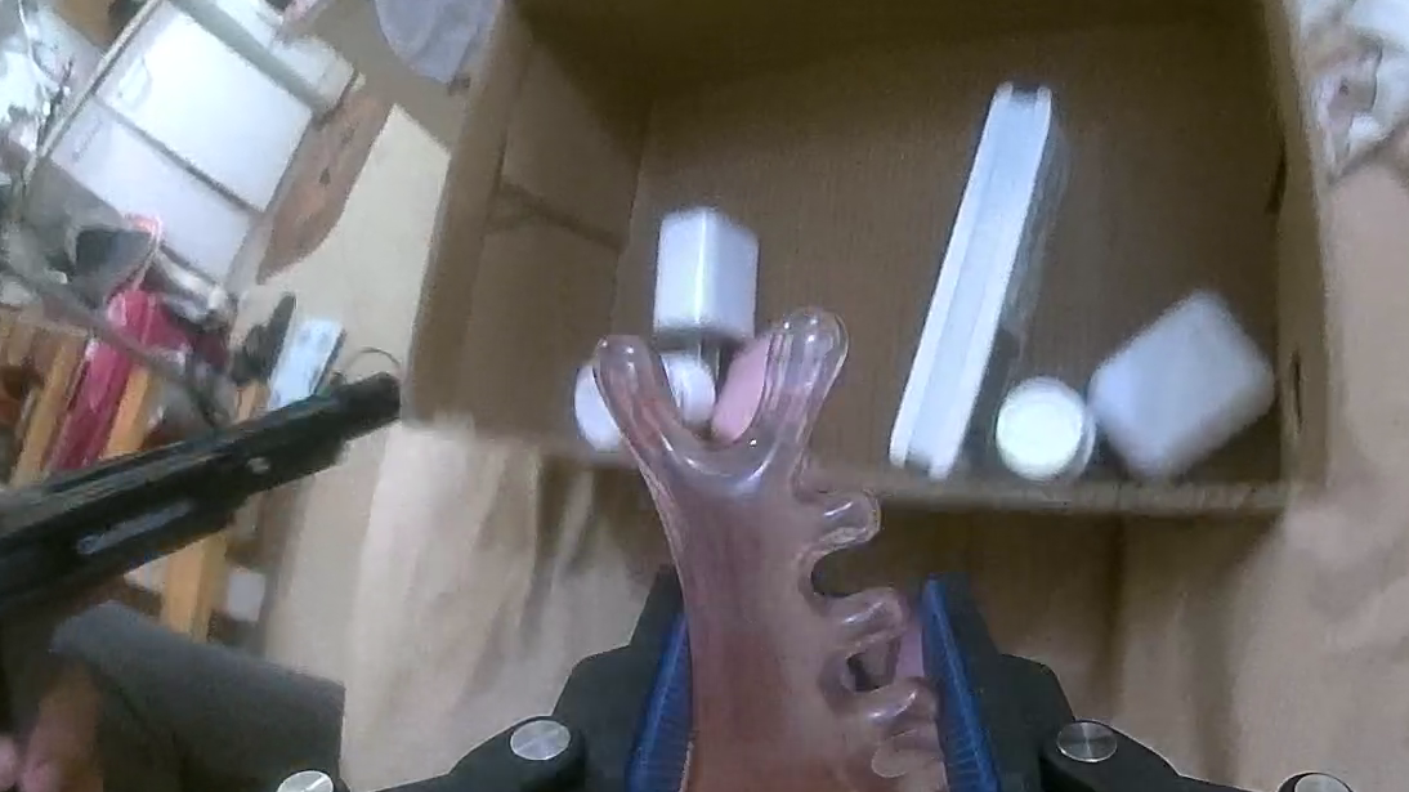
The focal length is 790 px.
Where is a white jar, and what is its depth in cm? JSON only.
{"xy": [1041, 432], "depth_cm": 20.8}
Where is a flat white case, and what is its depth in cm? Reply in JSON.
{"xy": [984, 273], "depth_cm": 22.6}
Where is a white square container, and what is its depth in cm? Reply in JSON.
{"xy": [1177, 383], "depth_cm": 21.5}
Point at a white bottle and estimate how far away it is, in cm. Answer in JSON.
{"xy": [705, 271], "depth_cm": 28.2}
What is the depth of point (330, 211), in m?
1.866
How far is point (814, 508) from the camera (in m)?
0.124
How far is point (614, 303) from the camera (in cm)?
34.9
